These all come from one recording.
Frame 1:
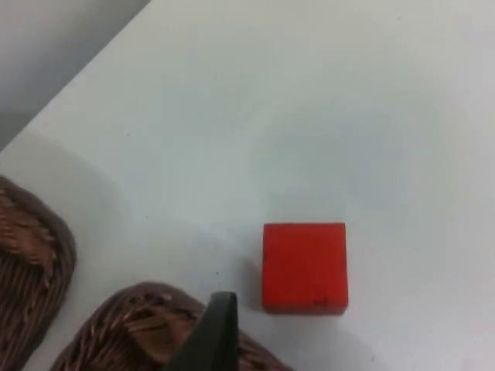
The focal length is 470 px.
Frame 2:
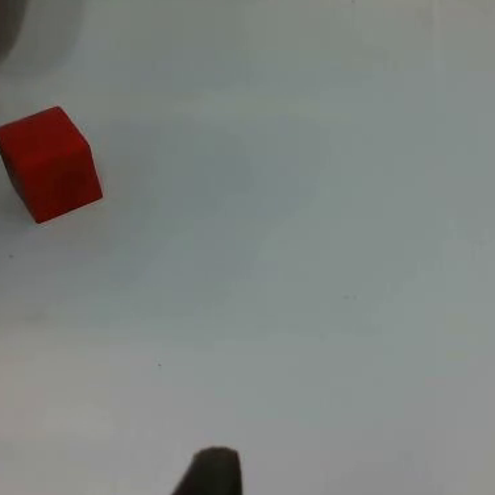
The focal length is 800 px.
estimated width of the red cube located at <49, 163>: 5.8cm.
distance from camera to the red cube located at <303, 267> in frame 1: 26.9cm.
